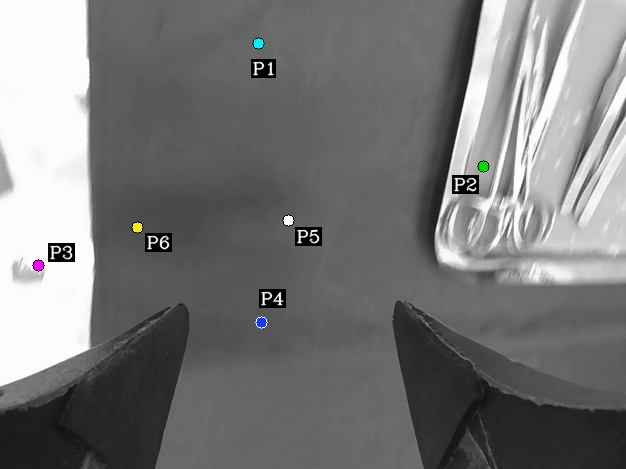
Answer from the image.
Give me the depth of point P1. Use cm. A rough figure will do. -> 18
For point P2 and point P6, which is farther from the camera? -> point P2
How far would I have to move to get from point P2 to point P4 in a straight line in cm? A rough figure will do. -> 15
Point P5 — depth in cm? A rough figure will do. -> 21
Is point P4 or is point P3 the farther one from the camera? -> point P4
